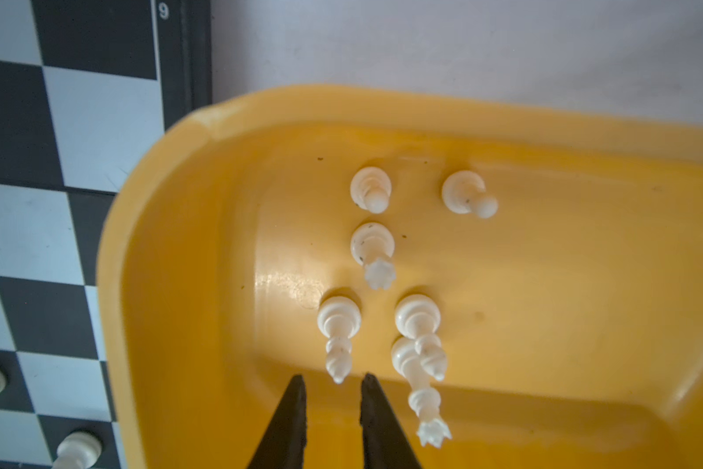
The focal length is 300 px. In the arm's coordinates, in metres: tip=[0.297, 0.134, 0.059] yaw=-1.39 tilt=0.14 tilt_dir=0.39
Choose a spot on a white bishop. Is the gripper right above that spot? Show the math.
White bishop: pixel (338, 335)
Where the gripper would land: (328, 341)
Error right in the picture ≈ 0.004 m
Error up in the picture ≈ -0.003 m
Picture right, in the arm's axes = (cos(yaw), sin(yaw)) = (cos(-1.39), sin(-1.39)) = (0.180, -0.984)
Picture up, in the arm's axes = (-sin(yaw), cos(yaw)) = (0.984, 0.180)
Move = error right × picture right + error up × picture up = 0.004 × (0.180, -0.984) + (-0.003) × (0.984, 0.180) = (-0.002, -0.004) m
Goal = tip + move = (0.297, 0.134) + (-0.002, -0.004) = (0.295, 0.130) m
Length of the move = √((-0.002)² + (-0.004)²) = 0.004 m
Lined up (within 0.02 m)? 0.004 < 0.02, so yes
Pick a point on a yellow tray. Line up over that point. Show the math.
Yellow tray: pixel (560, 293)
Where the gripper would land: (328, 341)
Error right in the picture ≈ 0.102 m
Error up in the picture ≈ 0.008 m
Picture right, in the arm's axes = (cos(yaw), sin(yaw)) = (cos(-1.39), sin(-1.39)) = (0.180, -0.984)
Picture up, in the arm's axes = (-sin(yaw), cos(yaw)) = (0.984, 0.180)
Move = error right × picture right + error up × picture up = 0.102 × (0.180, -0.984) + 0.008 × (0.984, 0.180) = (0.026, -0.099) m
Goal = tip + move = (0.297, 0.134) + (0.026, -0.099) = (0.323, 0.035) m
Length of the move = √(0.026² + (-0.099)²) = 0.102 m
Lined up before moving (within 0.02 m)? 0.102 ≥ 0.02, so no
